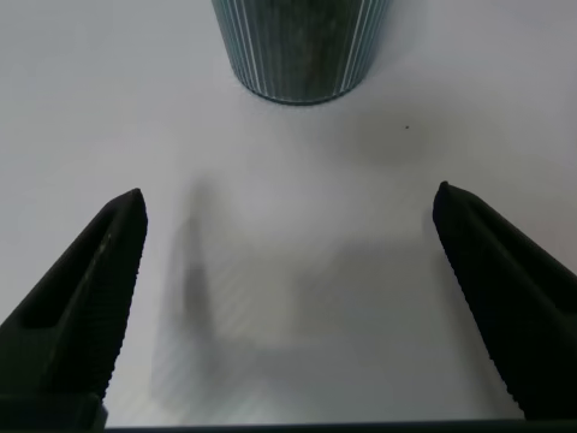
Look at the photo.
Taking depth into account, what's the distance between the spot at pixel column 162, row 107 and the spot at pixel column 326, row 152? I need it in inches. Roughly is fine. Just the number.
3

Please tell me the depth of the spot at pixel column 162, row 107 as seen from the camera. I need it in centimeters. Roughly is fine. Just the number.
19

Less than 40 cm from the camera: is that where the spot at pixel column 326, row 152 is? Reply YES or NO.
YES

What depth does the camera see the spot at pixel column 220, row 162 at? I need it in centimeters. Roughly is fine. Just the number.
18

